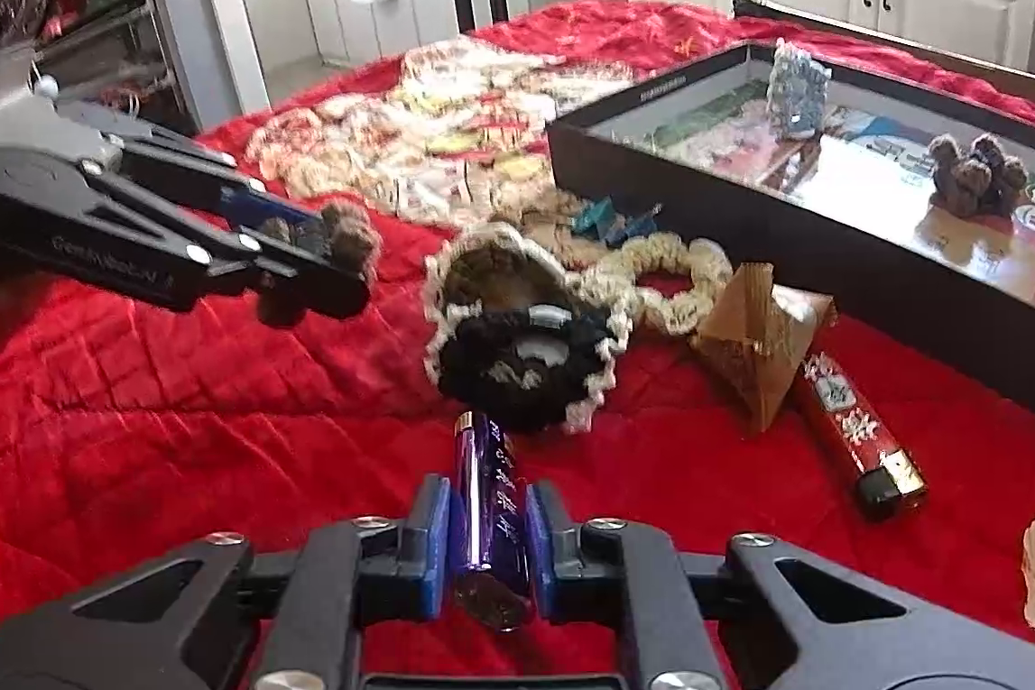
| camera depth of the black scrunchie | 9 in |
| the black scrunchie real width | 2 in |
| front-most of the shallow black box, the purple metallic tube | the purple metallic tube |
